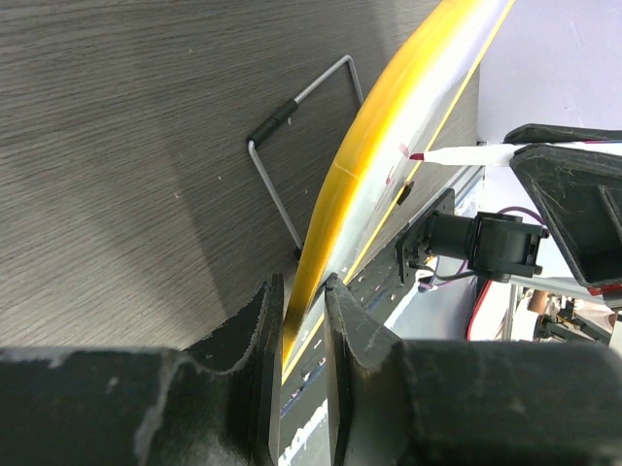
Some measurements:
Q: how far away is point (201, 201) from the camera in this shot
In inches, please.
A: Roughly 9.7 in.
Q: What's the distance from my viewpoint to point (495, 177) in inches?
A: Roughly 31.3 in.
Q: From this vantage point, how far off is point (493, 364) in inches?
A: Roughly 1.3 in.
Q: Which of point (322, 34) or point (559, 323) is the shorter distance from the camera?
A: Point (322, 34).
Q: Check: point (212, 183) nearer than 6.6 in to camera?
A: No.
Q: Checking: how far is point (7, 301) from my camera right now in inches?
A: Roughly 6.8 in.
